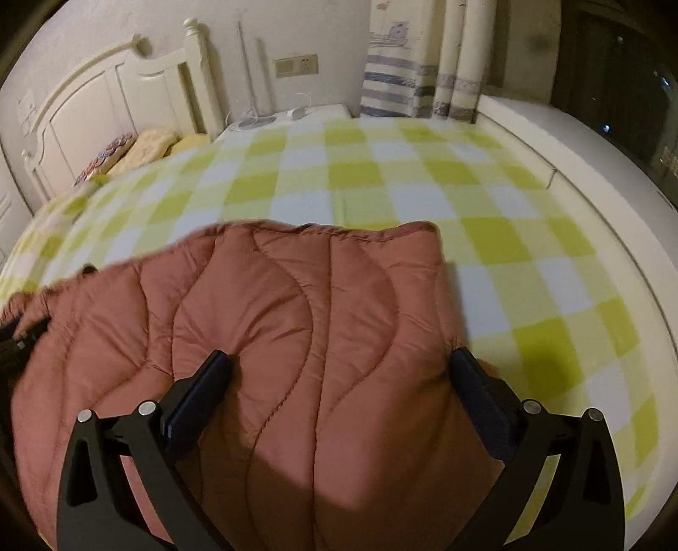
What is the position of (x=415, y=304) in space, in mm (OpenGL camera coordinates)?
(38, -12, -125)

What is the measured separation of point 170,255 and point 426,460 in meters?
0.189

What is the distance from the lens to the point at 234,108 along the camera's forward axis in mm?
904

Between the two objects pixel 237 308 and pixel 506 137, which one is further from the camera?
pixel 506 137

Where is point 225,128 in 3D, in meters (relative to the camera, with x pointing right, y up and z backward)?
(-0.518, 0.692, -0.956)

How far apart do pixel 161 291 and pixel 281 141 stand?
12.10 inches

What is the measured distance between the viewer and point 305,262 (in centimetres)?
14.6

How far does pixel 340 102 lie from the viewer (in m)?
0.950

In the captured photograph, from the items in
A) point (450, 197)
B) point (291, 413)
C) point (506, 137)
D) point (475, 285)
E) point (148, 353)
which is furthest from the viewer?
point (506, 137)

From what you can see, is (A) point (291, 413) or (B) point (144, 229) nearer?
(A) point (291, 413)

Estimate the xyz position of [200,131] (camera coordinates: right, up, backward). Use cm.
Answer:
(-64.4, 69.1, -93.5)

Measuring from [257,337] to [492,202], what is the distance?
0.261 m

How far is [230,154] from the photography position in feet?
1.143

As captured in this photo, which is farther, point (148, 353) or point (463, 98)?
point (463, 98)

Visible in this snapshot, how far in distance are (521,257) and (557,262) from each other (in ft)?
0.152

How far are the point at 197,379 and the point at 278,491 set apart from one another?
55mm

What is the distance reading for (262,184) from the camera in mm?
279

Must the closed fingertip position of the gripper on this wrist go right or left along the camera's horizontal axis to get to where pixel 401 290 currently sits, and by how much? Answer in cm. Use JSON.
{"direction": "right", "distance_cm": 3.1}

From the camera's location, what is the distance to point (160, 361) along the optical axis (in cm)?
11.7

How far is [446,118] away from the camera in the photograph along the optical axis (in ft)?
1.366

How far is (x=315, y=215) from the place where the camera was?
0.236m

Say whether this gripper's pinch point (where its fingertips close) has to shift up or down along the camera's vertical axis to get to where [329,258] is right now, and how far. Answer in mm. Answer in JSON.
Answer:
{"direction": "up", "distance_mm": 49}

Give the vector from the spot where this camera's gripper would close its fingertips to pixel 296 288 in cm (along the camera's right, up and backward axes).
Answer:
(-2.3, 3.3, -0.5)

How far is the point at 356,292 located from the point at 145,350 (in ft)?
0.427

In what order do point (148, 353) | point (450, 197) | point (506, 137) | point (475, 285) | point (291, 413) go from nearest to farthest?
1. point (291, 413)
2. point (148, 353)
3. point (475, 285)
4. point (450, 197)
5. point (506, 137)

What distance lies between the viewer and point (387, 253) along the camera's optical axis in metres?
0.148

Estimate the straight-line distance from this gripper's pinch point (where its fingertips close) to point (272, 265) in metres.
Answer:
0.061
